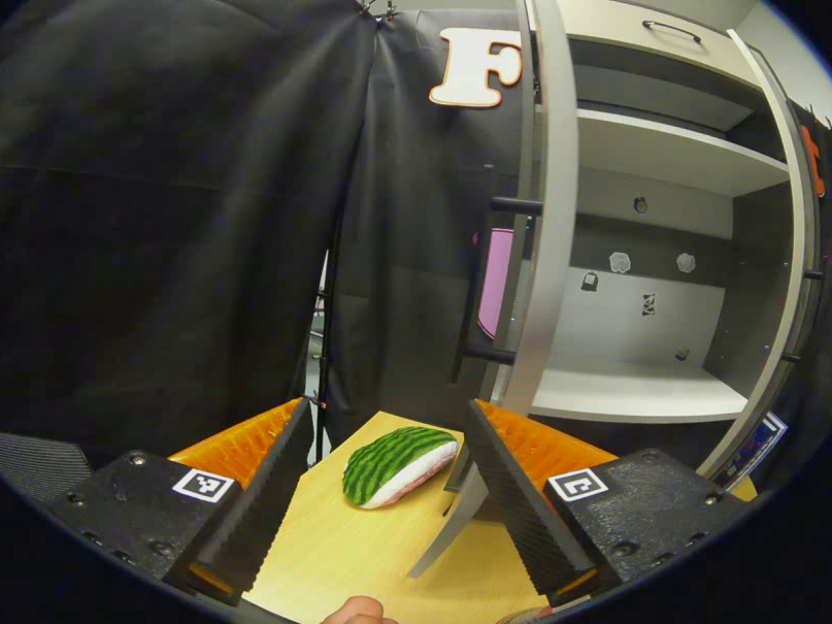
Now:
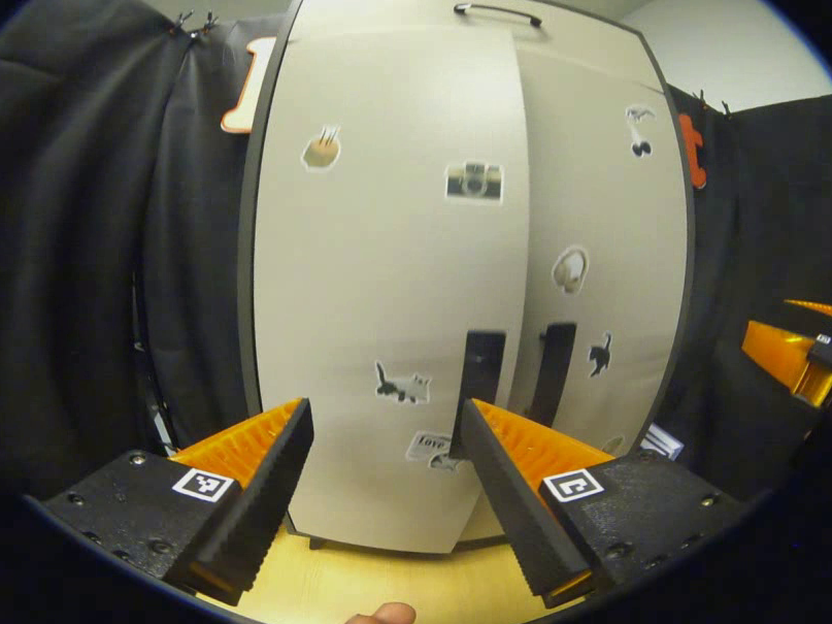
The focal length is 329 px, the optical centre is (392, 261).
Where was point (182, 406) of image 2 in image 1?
[350, 356]
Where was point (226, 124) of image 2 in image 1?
[436, 97]
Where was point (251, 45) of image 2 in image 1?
[443, 33]
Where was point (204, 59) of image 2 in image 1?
[395, 41]
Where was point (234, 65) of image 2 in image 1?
[431, 48]
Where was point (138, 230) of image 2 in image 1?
[343, 182]
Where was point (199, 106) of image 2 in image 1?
[399, 81]
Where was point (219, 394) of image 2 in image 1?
[387, 349]
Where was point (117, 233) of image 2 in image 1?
[326, 179]
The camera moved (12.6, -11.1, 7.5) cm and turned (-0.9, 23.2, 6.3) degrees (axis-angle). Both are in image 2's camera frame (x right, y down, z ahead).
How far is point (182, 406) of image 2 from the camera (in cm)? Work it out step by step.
Match in image 1: (350, 356)
Lens distortion: too large to triangulate
Depth by eye ≈ 59.6 cm
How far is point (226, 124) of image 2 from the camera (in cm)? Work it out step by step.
Match in image 1: (436, 97)
Lens distortion: too large to triangulate
Depth by eye ≈ 57.4 cm
